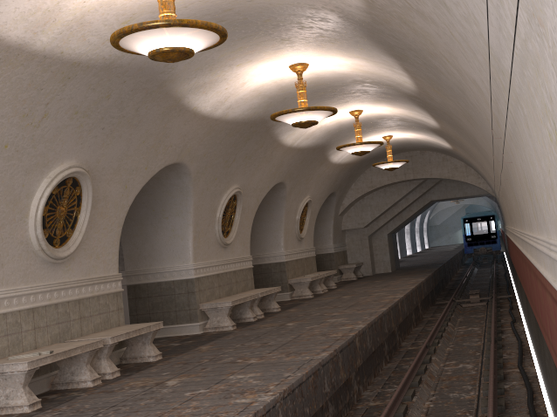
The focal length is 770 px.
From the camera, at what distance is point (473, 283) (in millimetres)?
32764

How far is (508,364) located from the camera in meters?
12.8

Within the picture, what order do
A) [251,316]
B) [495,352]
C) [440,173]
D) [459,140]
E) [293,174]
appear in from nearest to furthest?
[495,352] < [251,316] < [459,140] < [293,174] < [440,173]

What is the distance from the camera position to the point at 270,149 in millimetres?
15859

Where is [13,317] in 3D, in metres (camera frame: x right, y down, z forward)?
(-2.89, 1.20, 8.83)

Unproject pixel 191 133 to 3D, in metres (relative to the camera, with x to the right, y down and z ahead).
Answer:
(-1.34, -1.16, 12.13)

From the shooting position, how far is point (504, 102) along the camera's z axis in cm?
459

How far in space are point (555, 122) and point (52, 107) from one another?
7029 mm

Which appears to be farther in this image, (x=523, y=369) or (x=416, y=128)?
(x=416, y=128)

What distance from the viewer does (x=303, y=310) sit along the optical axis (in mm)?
16121

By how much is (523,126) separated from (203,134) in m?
8.93

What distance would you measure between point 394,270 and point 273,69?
1820 centimetres

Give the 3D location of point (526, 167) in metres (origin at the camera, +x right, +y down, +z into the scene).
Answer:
(1.55, -0.26, 4.73)

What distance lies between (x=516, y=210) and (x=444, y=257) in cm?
2703

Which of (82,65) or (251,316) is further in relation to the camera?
(251,316)

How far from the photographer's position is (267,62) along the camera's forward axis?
36.2 ft

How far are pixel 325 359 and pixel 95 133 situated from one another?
12.9 ft

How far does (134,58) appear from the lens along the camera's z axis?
901 centimetres

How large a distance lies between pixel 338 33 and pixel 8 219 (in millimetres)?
4346

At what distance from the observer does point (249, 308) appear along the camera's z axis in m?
15.0

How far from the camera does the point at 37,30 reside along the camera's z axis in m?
7.40

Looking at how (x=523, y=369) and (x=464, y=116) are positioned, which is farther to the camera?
(x=523, y=369)

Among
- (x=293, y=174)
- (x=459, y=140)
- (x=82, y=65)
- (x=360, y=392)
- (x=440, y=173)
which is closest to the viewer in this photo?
(x=82, y=65)
